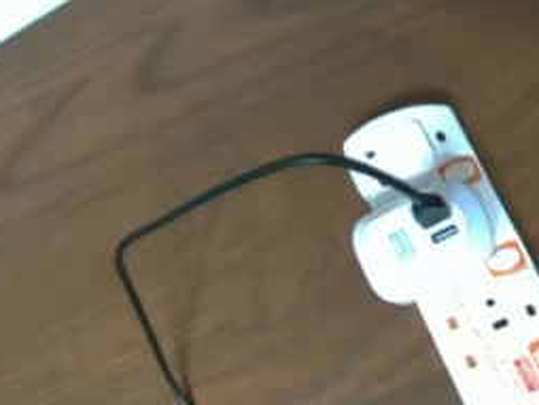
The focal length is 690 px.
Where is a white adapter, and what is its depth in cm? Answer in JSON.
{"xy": [448, 266], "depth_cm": 34.4}
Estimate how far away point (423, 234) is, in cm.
34.9
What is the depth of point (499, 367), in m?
0.360
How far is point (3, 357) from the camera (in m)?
0.481
